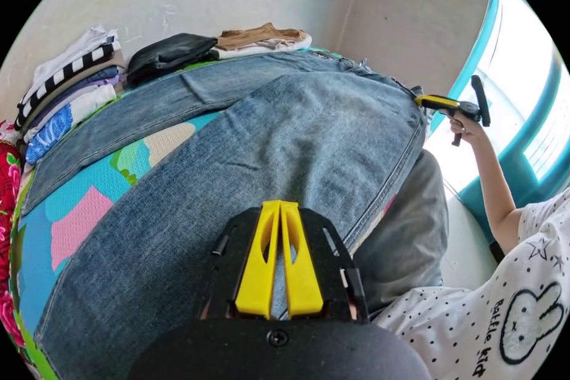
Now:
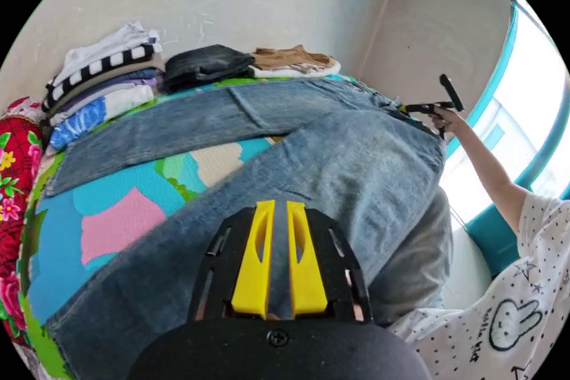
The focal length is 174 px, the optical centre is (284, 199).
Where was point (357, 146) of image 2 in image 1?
[317, 106]
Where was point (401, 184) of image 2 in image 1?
[371, 142]
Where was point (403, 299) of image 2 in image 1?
[397, 276]
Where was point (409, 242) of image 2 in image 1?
[397, 213]
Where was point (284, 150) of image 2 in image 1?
[227, 121]
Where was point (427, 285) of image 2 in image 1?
[422, 259]
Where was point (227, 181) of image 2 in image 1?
[163, 163]
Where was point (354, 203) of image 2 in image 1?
[309, 166]
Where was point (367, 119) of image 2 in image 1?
[326, 79]
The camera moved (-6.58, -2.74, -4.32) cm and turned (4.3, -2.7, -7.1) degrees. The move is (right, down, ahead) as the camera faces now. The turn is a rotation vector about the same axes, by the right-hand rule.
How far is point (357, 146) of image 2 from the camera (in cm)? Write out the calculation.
Same point in image 1: (317, 106)
Lens distortion: too large to triangulate
Estimated depth ≈ 35.8 cm
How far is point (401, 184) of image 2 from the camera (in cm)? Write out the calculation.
Same point in image 1: (371, 142)
Lens distortion: too large to triangulate
Estimated depth ≈ 33.0 cm
